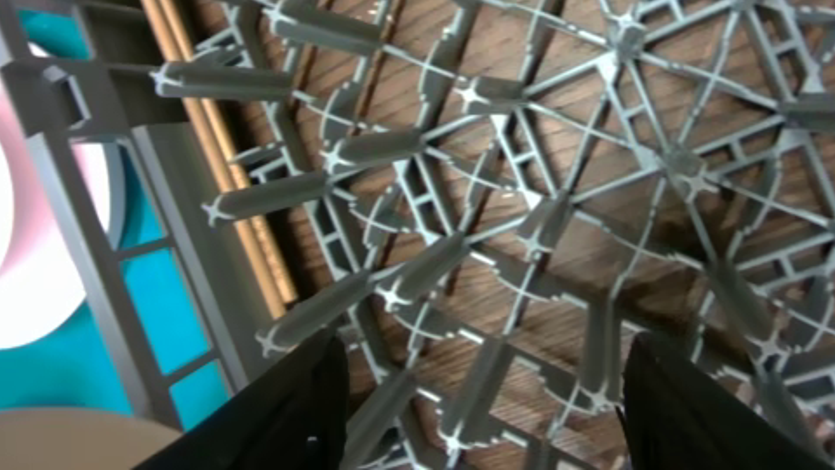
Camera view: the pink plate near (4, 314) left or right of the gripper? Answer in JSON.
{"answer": "left"}
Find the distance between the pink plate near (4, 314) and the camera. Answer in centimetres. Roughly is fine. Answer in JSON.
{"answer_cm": 33}
